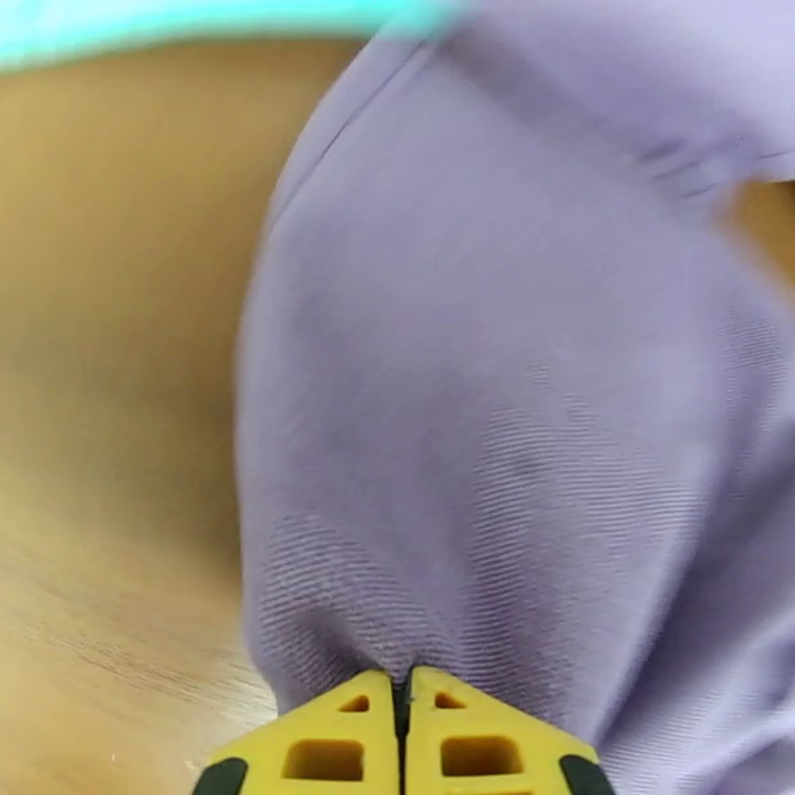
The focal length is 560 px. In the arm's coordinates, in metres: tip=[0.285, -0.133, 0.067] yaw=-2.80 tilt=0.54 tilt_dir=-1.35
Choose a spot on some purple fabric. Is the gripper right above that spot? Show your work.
Purple fabric: at (552, 454)
Where the gripper would land: (404, 600)
Gap right in the image ≈ 0.035 m
Gap up in the image ≈ 0.041 m
Image right, in the arm's axes = (cos(yaw), sin(yaw)) = (cos(-2.80), sin(-2.80)) = (-0.942, -0.335)
Image up, in the arm's axes = (-sin(yaw), cos(yaw)) = (0.335, -0.942)
Move = gap right · image right + gap up · image up = 0.035 · (-0.942, -0.335) + 0.041 · (0.335, -0.942) = (-0.019, -0.050) m
New position = tip + move = (0.285, -0.133) + (-0.019, -0.050) = (0.266, -0.183) m
Distance to move = √((-0.019)² + (-0.050)²) = 0.053 m
Lined up (within 0.02 m)? 0.053 ≥ 0.02, so no
